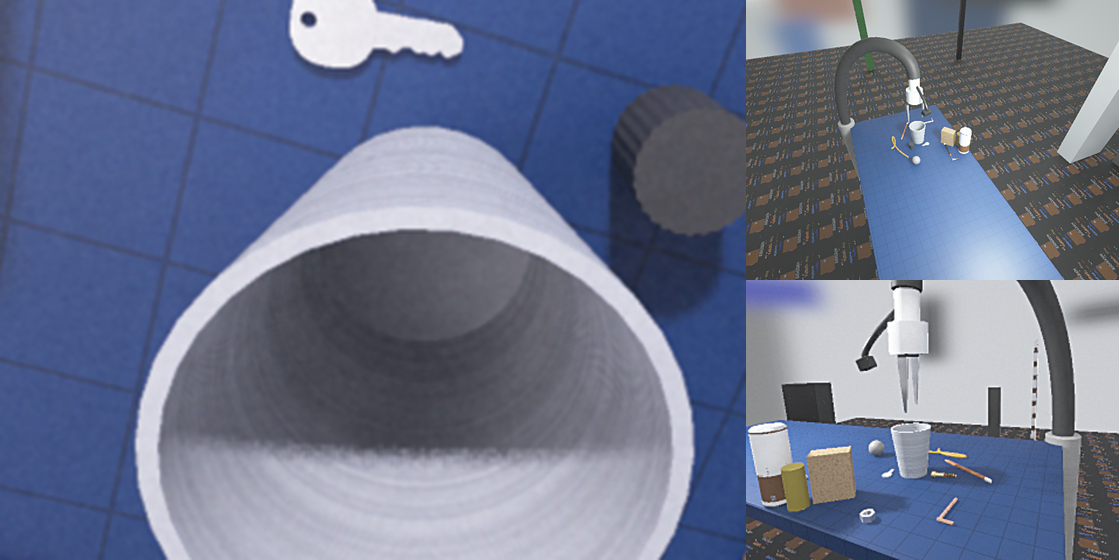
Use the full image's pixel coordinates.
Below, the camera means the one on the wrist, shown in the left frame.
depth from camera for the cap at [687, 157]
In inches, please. The distance between the lens and the cap at [687, 157] is 7.5 in.
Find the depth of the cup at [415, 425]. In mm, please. The depth of the cup at [415, 425] is 207 mm.
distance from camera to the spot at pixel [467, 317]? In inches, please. Looking through the camera, the spot at pixel [467, 317] is about 9.2 in away.
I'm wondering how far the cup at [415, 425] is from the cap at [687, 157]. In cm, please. The 3D distance between the cap at [687, 157] and the cup at [415, 425] comes to 8.2 cm.
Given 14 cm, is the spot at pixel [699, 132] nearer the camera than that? No
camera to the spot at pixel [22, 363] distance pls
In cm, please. The estimated depth of the spot at pixel [22, 363] from the camera is 25.0 cm.
